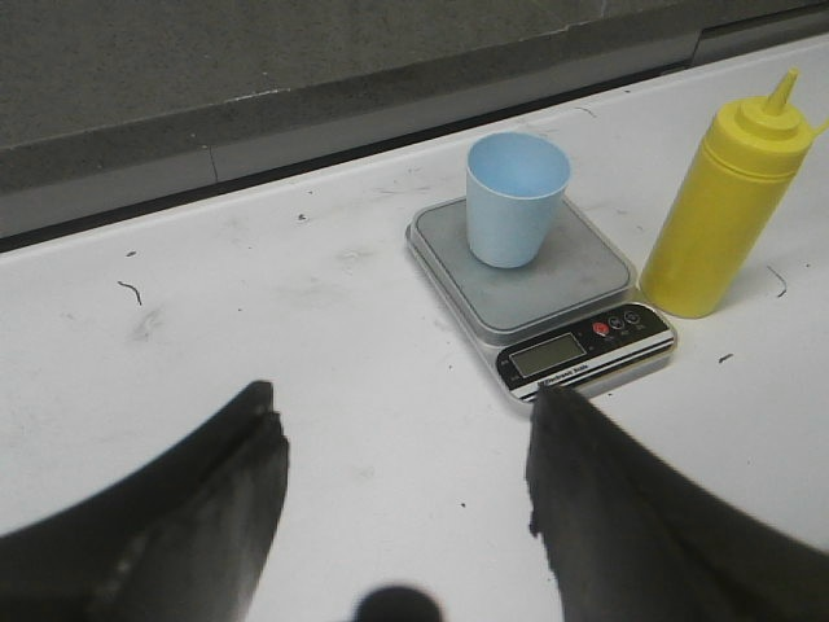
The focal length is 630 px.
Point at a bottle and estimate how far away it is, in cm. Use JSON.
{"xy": [726, 214], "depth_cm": 43.9}
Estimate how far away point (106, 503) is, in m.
0.075
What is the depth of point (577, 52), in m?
0.685
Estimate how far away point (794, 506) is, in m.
0.411
